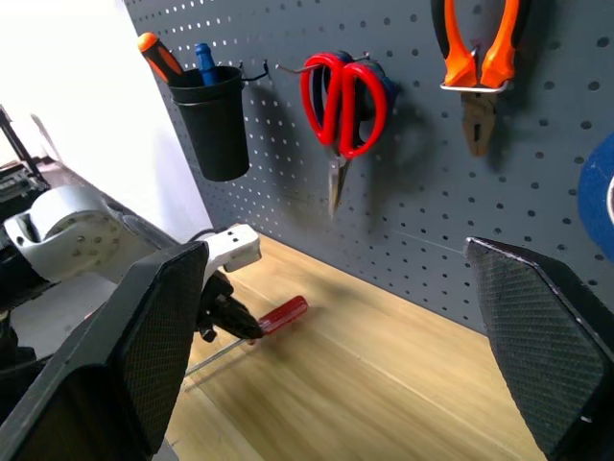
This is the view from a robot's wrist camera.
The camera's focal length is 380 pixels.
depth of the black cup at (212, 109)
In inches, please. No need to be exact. roughly 16 in
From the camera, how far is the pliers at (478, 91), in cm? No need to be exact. roughly 26 cm
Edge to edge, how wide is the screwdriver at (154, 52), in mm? roughly 25 mm
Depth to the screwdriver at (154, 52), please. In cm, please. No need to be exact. roughly 37 cm
